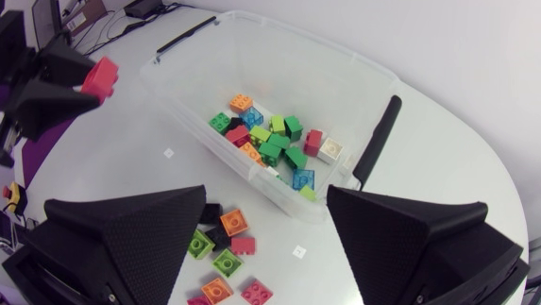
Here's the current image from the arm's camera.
**Question:** Need depth of the container seen at x=287, y=46 from the camera. No need to be exact.
**Answer:** about 28 centimeters

**Question:** What's the camera depth reading for point x=229, y=69? No need to be exact.
**Answer:** about 35 centimeters

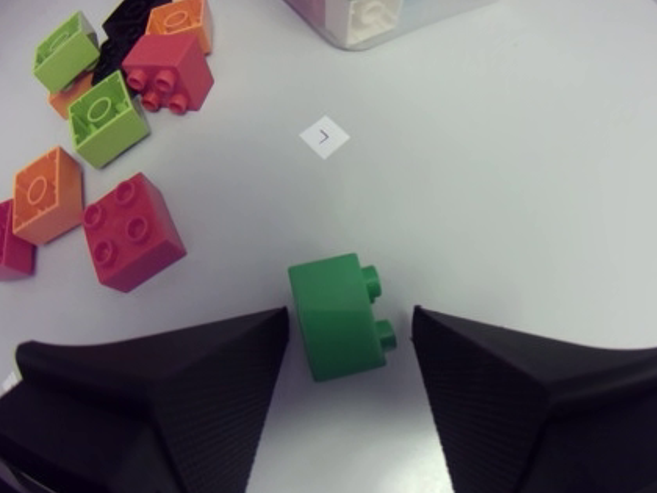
**Question:** Need depth of the green brick seen at x=335, y=323 from the camera. No need to be exact.
**Answer:** about 9 centimeters

**Question:** What's the camera depth reading for point x=518, y=233? No need to be exact.
**Answer:** about 13 centimeters

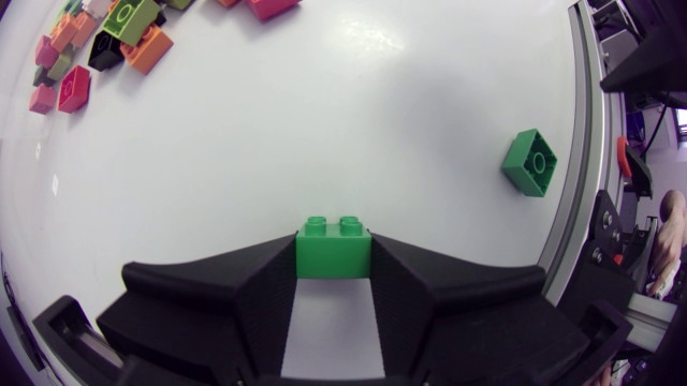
**Question:** Need depth of point x=333, y=221 from the camera. No need to be exact.
**Answer:** about 13 centimeters

**Question:** What's the camera depth reading for the green brick seen at x=334, y=247? No need to be exact.
**Answer:** about 10 centimeters

